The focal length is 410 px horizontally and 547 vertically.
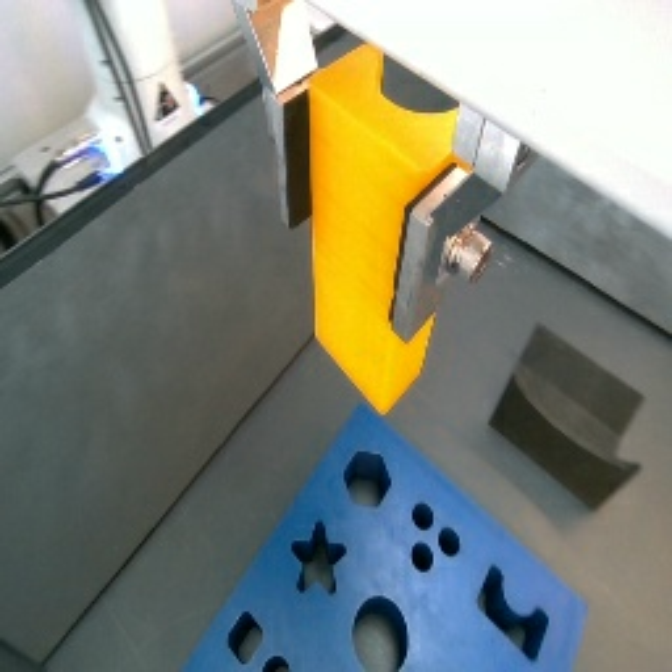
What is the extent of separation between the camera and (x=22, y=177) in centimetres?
65.7

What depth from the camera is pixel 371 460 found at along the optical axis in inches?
15.61

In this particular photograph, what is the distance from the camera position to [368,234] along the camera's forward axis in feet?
0.468

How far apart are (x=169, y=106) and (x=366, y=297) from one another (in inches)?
19.83

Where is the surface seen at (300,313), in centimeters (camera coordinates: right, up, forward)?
(-3.3, 2.3, 49.5)

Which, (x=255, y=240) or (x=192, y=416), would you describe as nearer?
(x=192, y=416)

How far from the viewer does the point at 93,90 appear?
762mm

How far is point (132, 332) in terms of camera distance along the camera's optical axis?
1.277ft

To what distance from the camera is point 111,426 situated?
0.378 m

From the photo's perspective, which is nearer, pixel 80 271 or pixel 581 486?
pixel 80 271

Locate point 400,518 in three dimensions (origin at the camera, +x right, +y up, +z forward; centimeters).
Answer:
(6.3, -11.8, 35.9)

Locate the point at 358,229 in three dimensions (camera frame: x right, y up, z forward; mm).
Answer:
(11, 29, 146)

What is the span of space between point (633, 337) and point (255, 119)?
1.653 ft

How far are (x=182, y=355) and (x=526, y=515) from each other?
36.7 cm

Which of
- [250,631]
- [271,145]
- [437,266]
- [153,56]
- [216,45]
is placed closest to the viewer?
[437,266]

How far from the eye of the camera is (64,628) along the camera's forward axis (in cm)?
35.6

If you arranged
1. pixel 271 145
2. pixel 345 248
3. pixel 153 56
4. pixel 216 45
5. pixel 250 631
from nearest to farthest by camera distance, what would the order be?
pixel 345 248 → pixel 250 631 → pixel 271 145 → pixel 153 56 → pixel 216 45

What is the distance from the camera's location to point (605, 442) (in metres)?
0.437

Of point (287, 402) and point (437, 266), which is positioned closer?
point (437, 266)

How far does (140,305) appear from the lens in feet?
1.290

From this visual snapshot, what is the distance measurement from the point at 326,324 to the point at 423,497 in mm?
223

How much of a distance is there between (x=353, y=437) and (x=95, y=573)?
253 millimetres

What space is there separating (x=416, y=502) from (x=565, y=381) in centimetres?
22.8
